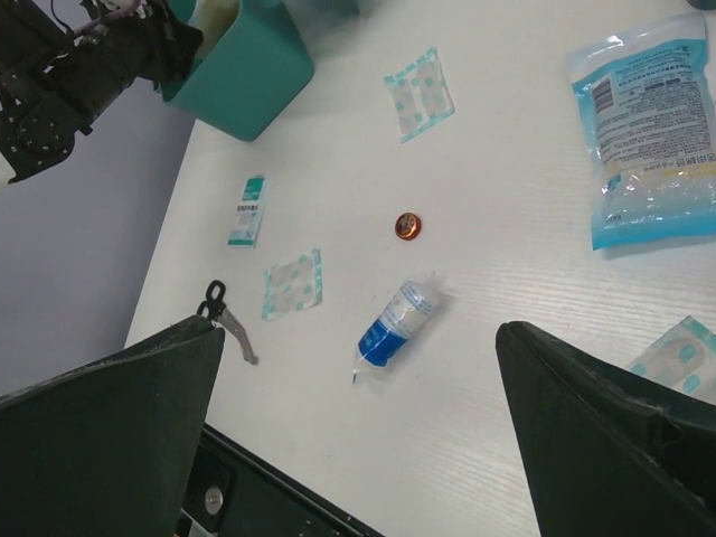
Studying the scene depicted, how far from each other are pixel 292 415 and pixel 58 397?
441 mm

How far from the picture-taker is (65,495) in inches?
2.89

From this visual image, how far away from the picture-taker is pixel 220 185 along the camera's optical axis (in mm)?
690

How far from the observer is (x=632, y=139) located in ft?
1.098

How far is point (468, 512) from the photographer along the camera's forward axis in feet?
1.197

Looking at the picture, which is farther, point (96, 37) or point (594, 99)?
point (96, 37)

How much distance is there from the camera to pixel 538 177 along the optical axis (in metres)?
0.394

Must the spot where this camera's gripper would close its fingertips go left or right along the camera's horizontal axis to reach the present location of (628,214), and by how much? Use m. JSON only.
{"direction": "right", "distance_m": 0.188}

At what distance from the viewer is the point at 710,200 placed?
0.989ft

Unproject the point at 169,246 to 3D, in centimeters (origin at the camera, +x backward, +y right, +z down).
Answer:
(-74.2, -28.8, -3.3)

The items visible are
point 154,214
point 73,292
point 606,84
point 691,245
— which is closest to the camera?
point 691,245

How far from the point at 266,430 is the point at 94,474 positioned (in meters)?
0.463

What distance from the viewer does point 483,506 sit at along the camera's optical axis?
359 mm

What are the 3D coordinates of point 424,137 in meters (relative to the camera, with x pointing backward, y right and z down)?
(-0.479, 0.067, -0.131)

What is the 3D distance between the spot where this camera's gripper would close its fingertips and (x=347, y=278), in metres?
0.350

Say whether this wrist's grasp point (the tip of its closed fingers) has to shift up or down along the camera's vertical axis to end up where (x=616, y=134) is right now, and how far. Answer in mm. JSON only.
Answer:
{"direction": "up", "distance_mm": 114}

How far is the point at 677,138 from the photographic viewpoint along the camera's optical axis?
1.047 feet

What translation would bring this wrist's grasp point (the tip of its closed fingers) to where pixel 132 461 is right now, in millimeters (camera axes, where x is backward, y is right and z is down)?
(55, -44, 20)

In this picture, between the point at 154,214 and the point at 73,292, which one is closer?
the point at 73,292

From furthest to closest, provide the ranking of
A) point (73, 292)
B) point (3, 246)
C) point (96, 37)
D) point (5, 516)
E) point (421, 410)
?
point (73, 292), point (3, 246), point (96, 37), point (421, 410), point (5, 516)

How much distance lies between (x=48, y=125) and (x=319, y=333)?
31.6cm

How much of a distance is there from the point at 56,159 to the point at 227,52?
218 mm

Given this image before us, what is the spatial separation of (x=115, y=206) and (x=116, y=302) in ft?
0.513

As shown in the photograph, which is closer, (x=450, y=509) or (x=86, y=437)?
(x=86, y=437)

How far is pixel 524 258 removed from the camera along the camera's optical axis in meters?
0.385

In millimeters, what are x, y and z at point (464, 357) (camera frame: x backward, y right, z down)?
(-398, 89, 73)

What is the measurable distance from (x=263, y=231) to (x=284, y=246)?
51mm
